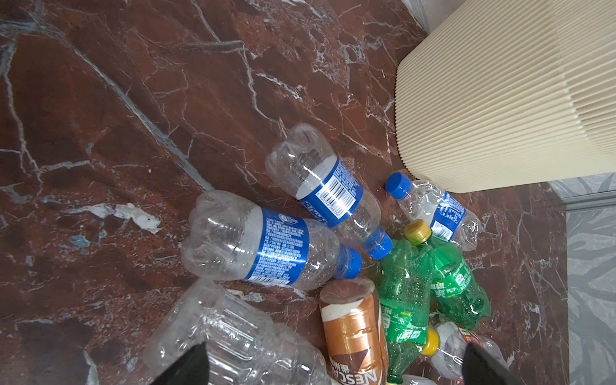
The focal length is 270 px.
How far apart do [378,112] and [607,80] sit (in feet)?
0.762

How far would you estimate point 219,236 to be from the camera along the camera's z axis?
0.192 meters

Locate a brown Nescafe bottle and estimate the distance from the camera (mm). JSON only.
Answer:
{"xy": [353, 342], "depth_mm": 233}

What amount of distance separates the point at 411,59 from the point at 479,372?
0.409 m

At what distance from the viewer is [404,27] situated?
450mm

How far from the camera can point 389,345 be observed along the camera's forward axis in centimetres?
26.8

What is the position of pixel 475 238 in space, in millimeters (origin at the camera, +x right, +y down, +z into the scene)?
(243, 62, 363)

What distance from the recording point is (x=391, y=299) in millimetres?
281

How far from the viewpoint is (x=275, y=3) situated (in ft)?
1.080

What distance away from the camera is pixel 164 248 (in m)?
0.229

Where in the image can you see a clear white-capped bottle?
(251,354)

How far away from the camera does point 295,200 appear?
0.962 feet

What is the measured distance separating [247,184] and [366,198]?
0.387 feet

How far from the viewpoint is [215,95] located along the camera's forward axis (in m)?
0.274

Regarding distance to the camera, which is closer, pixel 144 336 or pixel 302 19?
pixel 144 336

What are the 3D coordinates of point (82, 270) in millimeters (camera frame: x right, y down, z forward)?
(-157, 52, 204)

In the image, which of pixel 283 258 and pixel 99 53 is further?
pixel 99 53

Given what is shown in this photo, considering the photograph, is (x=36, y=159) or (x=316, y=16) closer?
(x=36, y=159)

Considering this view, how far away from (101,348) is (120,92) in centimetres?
18.1
